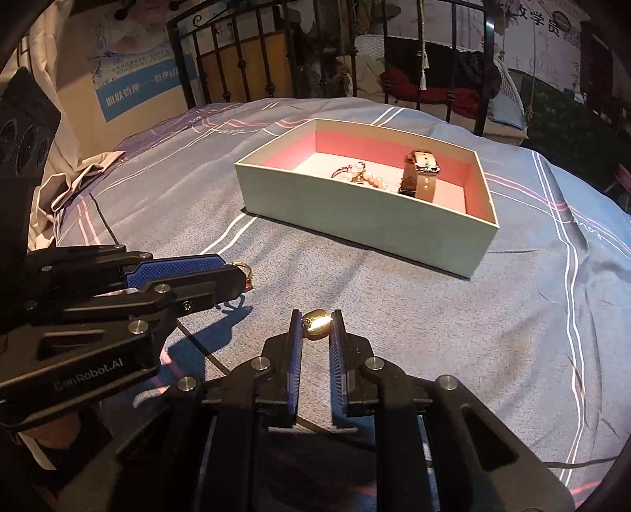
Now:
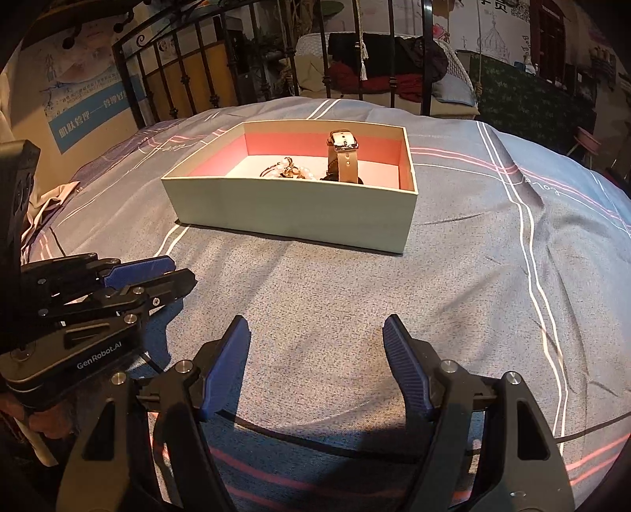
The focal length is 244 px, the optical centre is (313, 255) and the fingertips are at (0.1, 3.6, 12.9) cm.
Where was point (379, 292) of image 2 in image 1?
[451, 313]
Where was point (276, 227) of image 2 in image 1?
[353, 234]
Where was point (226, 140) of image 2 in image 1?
[298, 135]
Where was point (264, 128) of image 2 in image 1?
[336, 128]
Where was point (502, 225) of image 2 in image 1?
[553, 263]
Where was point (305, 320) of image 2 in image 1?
[383, 333]
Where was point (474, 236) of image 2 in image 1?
[530, 271]
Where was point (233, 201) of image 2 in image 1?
[310, 200]
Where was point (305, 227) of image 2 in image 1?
[384, 239]
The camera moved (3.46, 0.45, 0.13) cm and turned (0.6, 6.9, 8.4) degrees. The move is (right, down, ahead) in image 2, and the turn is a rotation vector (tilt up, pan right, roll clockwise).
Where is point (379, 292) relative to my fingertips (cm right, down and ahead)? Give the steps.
Match in image 1: (451, 313)
Lens distortion: too large to triangulate
Estimated depth: about 13.9 cm
Right of the camera = (x - centre x) * depth / focal length = (379 - 313) * 13.9 / 244 = 3.8 cm
Down from the camera = (y - centre y) * depth / focal length = (292 - 255) * 13.9 / 244 = 2.1 cm
From the fingertips = (right, down, depth) - fingertips = (3.8, 2.1, 13.9) - (0.1, 3.6, 12.9) = (3.7, -1.5, 1.0) cm
Between the fingers? maybe
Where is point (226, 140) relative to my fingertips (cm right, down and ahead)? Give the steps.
Match in image 1: (298, 135)
Lens distortion: too large to triangulate
Estimated depth: about 24.7 cm
Right of the camera: about -10.1 cm
Down from the camera: about -13.2 cm
From the fingertips = (right, down, depth) - fingertips = (-10.1, -13.2, 24.7) - (0.1, 3.6, 12.9) = (-10.2, -16.8, 11.8) cm
Between the fingers? no
